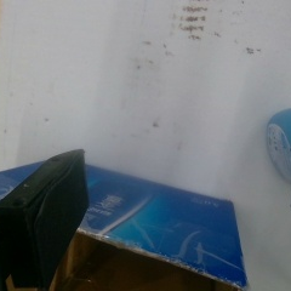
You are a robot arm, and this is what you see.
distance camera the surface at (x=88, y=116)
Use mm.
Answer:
Roughly 362 millimeters
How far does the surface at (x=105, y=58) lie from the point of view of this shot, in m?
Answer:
Roughly 0.348 meters
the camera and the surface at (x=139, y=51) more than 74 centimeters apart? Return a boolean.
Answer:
False
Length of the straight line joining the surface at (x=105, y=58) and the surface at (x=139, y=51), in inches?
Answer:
Roughly 1.9 inches
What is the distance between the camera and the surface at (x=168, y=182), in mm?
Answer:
Roughly 344 millimeters
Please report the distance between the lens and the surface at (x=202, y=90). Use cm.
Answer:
Roughly 32.1 centimeters
